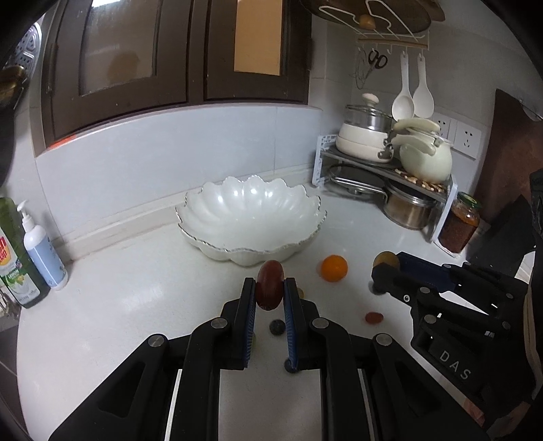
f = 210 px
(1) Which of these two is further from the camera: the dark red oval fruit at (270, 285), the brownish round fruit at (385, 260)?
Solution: the brownish round fruit
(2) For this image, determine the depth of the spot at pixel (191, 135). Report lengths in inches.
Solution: 15.6 inches
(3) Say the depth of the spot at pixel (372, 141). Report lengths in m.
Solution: 0.459 meters
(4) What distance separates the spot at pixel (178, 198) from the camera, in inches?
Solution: 17.6 inches
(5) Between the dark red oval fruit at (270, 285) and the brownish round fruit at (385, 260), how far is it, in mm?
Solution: 92 millimeters
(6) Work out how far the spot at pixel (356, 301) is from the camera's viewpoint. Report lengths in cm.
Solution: 29.4 centimeters
